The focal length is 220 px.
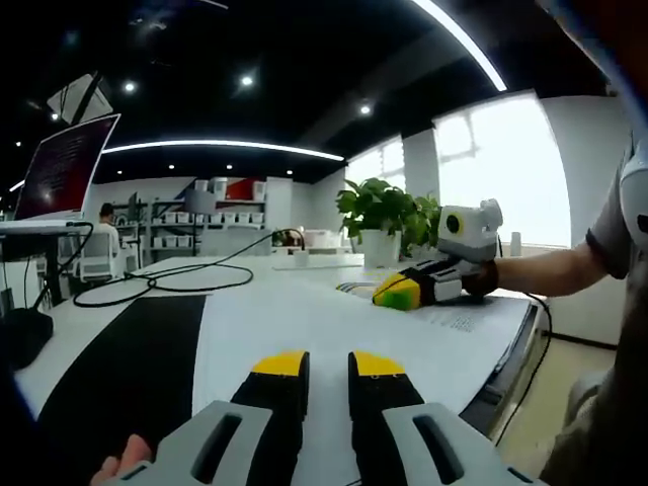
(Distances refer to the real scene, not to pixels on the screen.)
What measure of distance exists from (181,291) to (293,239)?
336.5cm

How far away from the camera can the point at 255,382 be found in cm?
7.4

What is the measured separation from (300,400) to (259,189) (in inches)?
209.47

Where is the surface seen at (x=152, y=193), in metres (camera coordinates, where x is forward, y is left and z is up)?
(3.944, 4.544, 1.601)

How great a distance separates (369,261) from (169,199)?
5623 mm

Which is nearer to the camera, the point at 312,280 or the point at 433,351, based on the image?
the point at 433,351

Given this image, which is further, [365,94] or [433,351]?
[365,94]

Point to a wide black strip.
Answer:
(122,354)

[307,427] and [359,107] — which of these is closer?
[307,427]

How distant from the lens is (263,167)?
191.55 inches

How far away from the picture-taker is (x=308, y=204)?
5443 mm

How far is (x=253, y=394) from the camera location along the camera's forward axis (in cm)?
6.4

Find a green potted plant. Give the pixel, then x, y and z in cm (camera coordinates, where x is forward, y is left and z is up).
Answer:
(380, 208), at (69.0, -17.1, 16.0)

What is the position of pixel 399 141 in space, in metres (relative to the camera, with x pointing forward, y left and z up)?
(3.049, -1.169, 1.902)

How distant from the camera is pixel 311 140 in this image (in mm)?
3655

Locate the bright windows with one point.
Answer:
(502, 167)

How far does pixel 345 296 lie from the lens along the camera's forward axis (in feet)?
0.952

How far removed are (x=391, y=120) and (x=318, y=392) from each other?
356.1 centimetres

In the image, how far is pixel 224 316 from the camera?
0.203 meters

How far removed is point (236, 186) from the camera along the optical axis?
186.69 inches
